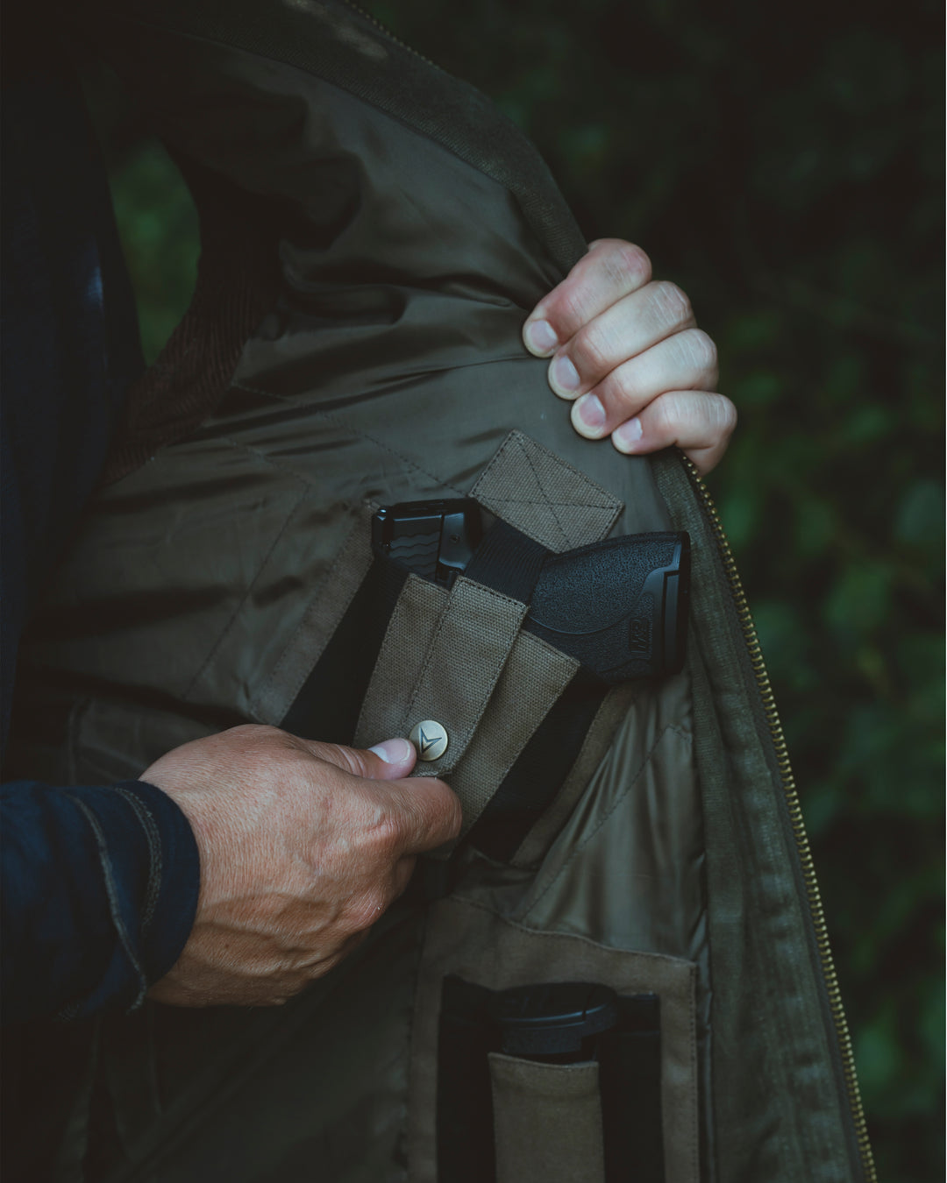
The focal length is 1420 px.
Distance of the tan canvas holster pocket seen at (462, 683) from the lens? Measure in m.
0.557 metres
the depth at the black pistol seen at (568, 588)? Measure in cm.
54.4 centimetres
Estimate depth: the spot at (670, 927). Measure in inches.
22.3 inches
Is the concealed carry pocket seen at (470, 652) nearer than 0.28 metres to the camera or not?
No
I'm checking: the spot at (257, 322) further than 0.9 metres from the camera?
No
